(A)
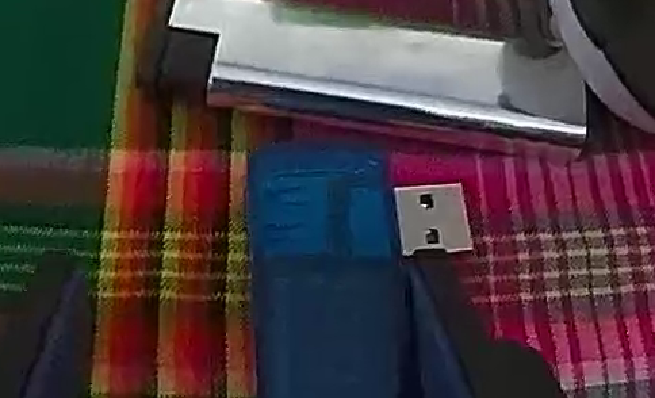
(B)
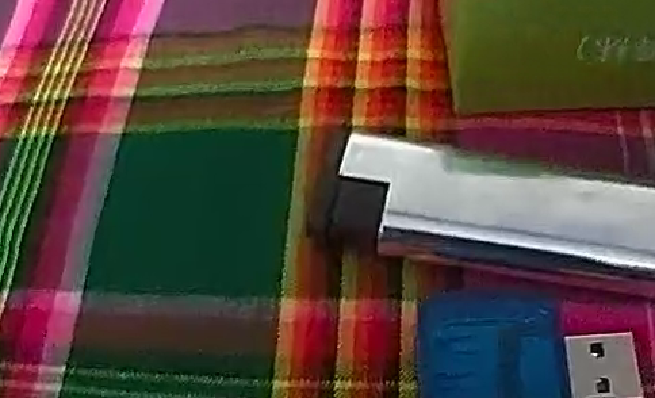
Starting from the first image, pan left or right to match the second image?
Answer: Left.
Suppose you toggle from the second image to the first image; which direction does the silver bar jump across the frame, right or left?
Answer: Left.
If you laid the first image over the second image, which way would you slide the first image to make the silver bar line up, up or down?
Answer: Down.
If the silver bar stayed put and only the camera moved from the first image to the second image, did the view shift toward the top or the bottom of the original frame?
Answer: The top.
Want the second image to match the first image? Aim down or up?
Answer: Down.
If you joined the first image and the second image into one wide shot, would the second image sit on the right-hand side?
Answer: No.
